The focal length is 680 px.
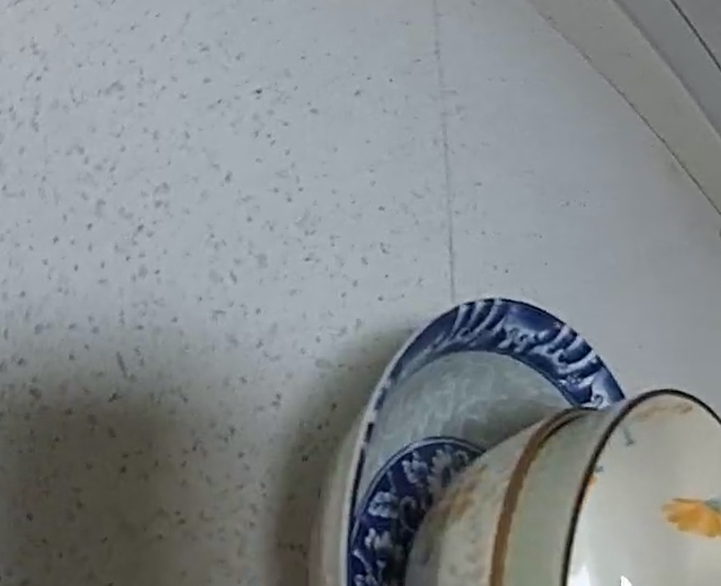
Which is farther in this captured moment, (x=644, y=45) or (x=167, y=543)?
(x=644, y=45)

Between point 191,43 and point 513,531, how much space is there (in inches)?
7.55

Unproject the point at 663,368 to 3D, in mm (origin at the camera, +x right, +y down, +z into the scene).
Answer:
(197, 40, 409)

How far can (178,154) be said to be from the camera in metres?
0.206

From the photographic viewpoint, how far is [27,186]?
16.8cm

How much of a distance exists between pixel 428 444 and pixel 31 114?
0.155 m

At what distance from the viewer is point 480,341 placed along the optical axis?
0.679ft

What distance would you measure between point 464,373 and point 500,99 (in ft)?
0.683

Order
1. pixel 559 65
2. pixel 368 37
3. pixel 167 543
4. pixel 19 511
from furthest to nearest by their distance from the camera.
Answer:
pixel 559 65, pixel 368 37, pixel 167 543, pixel 19 511

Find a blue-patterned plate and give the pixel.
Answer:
(459, 447)

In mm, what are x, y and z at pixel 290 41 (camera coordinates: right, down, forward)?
(-27, -105, 262)

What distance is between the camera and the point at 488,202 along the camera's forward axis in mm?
315

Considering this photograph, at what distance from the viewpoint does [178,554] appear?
0.519ft

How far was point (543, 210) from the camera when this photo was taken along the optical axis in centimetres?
35.2

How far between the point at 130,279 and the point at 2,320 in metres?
0.038

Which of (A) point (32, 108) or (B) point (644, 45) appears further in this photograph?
(B) point (644, 45)

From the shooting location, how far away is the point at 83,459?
0.152 metres

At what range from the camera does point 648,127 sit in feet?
1.784
